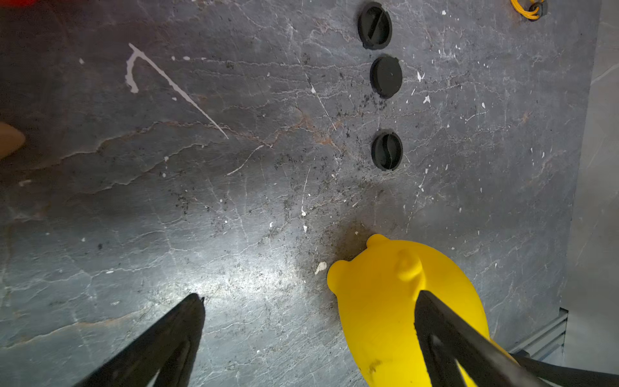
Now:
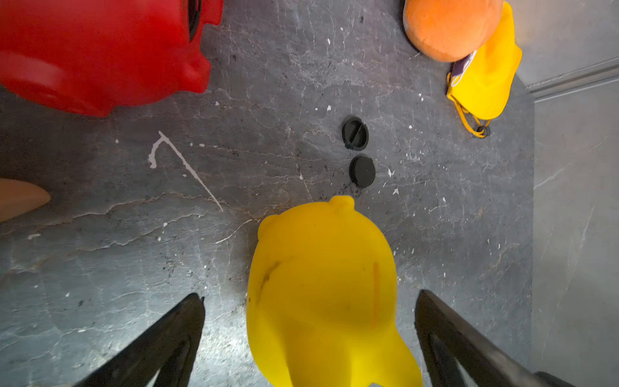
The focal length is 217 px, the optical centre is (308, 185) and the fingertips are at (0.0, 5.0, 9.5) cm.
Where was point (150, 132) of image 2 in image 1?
[119, 45]
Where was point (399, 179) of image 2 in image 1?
[430, 84]
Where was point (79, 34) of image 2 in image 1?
out of view
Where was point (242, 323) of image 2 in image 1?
[271, 253]
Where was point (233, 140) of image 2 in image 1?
[224, 48]
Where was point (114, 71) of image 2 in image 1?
out of view
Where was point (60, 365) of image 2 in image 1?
[99, 303]
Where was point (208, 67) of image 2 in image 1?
out of view
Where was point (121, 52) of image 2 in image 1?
out of view
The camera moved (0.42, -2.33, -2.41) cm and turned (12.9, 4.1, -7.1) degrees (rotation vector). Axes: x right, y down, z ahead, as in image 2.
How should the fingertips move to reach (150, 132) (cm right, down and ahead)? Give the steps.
Same point in image 1: (119, 45)
Lens distortion: small
With the camera's turn undone = (119, 45) rotated by (-12.9, -4.1, 7.1) degrees = (131, 80)
Shift in y = 80 - 132 = -52 px
Pixels from centre = 80 - 185 = -105 px
Depth = (focal length × move down - pixels from centre × move ahead) / shift = (217 × (-2.33) - (-105) × (-2.41)) / (-52) = (-505.61 - 253.05) / (-52) = -758.66 / (-52) = 14.6 cm
Right of the camera ≈ -10.7 cm
Down from the camera ≈ -3.4 cm
From the fingertips = (right, down, depth) - fingertips = (-10.7, -3.4, 14.6) - (0.0, 5.0, 9.5) = (-10.7, -8.4, 5.1) cm
Is that point where the fingertips would close? no
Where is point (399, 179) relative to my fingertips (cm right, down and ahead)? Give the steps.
Same point in image 1: (430, 84)
Lens distortion: small, but non-square pixels can throw off triangulation
Depth ≈ 28.3 cm
Right of the camera = (x - centre x) × depth / focal length = (399 - 308) × 28.3 / 217 = 11.9 cm
Down from the camera = (y - centre y) × depth / focal length = (179 - 185) × 28.3 / 217 = -0.8 cm
From the fingertips = (right, down, depth) - fingertips = (11.9, -0.8, 28.3) - (0.0, 5.0, 9.5) = (11.9, -5.8, 18.8) cm
Is that point where the fingertips would close? no
